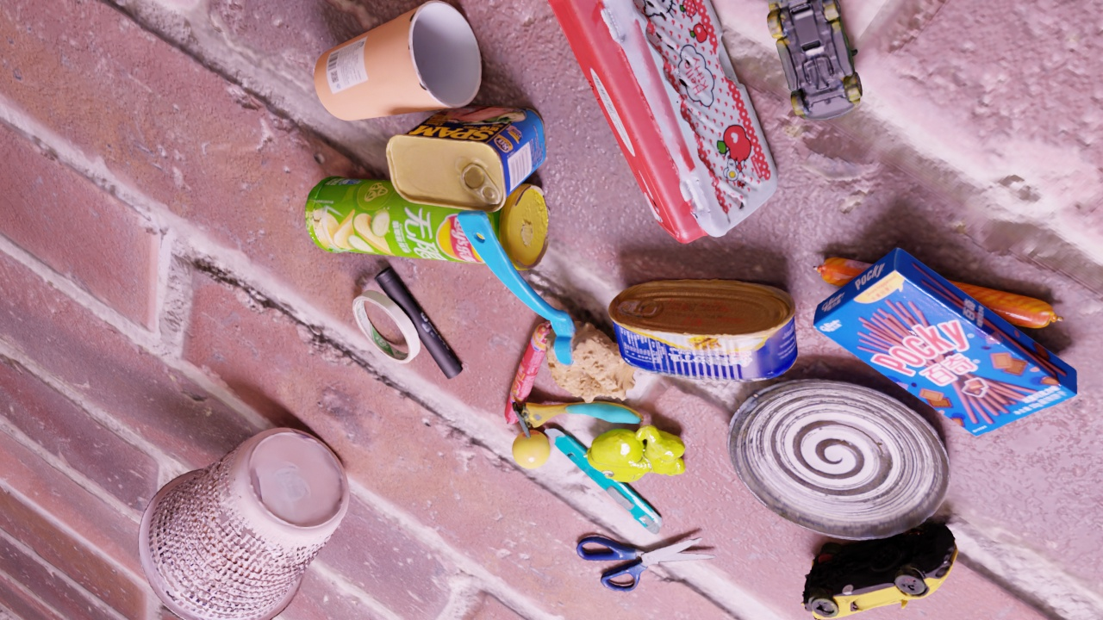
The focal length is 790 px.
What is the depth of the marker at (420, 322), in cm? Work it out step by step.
Edges: (381, 270), (457, 375)
Actual size across the view ≈ 13.2 cm
Size in pixels = √((457 - 381)² + (375 - 270)²) = 130 px
Depth = focal length × actual size / size in pixels = 790 × 13.2 / 130 = 80.2 cm
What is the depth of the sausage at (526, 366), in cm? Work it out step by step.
Edges: (549, 323), (505, 419)
Actual size across the view ≈ 10.5 cm
Size in pixels = √((549 - 505)² + (419 - 323)²) = 106 px
Depth = focal length × actual size / size in pixels = 790 × 10.5 / 106 = 78.3 cm
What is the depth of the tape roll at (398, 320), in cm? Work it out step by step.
Edges: (358, 295), (414, 358)
Actual size across the view ≈ 8.7 cm
Size in pixels = √((414 - 358)² + (358 - 295)²) = 84 px
Depth = focal length × actual size / size in pixels = 790 × 8.7 / 84 = 81.8 cm
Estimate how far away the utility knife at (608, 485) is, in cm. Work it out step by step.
Edges: (548, 428), (660, 529)
Actual size across the view ≈ 15.6 cm
Size in pixels = √((660 - 548)² + (529 - 428)²) = 151 px
Depth = focal length × actual size / size in pixels = 790 × 15.6 / 151 = 81.6 cm
